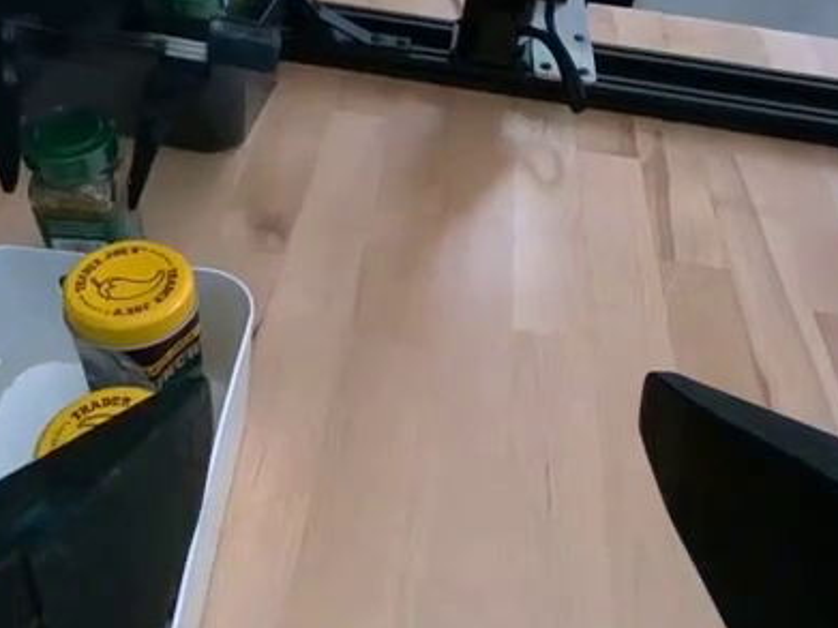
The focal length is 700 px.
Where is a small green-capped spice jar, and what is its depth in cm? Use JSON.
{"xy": [69, 146], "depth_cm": 32.4}
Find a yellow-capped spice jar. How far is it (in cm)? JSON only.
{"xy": [131, 316], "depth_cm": 25.1}
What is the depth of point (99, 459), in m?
0.077
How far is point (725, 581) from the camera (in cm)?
8.7
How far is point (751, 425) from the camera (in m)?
0.083
